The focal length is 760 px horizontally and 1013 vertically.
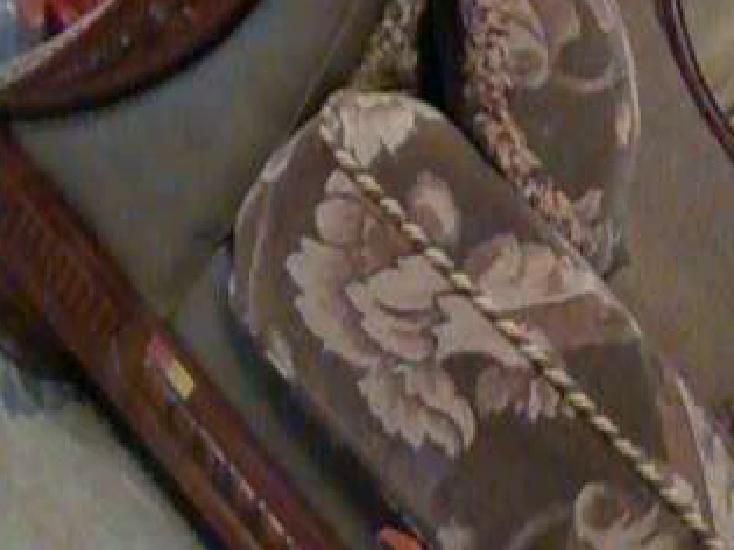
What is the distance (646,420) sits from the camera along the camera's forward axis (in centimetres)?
61.6

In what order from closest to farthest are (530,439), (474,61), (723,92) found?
(530,439) < (474,61) < (723,92)

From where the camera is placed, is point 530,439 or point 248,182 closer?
point 530,439

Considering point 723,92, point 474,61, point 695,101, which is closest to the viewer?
point 474,61

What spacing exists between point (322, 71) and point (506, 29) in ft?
0.566

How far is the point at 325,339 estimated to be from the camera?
633mm

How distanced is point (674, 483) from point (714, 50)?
4.954 feet

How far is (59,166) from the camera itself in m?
0.773

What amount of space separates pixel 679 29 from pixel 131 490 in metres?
1.191

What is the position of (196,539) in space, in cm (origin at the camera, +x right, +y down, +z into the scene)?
(-19.6, 23.0, 86.4)

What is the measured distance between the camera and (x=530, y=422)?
61.0cm

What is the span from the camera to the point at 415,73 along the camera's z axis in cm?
77.0

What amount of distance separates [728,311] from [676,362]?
133mm

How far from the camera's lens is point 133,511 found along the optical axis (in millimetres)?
826

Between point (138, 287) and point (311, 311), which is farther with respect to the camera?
point (138, 287)

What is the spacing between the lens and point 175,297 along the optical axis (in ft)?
2.494

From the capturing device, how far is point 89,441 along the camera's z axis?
843 millimetres

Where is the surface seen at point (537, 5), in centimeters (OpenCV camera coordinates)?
(16.1, -18.8, 73.2)

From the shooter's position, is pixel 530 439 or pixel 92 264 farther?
pixel 92 264

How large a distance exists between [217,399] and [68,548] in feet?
0.592

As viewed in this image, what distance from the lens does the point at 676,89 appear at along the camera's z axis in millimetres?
1442

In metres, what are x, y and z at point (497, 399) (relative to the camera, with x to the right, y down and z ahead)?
(0.107, 0.077, 0.614)

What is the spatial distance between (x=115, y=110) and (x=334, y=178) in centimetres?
24.7
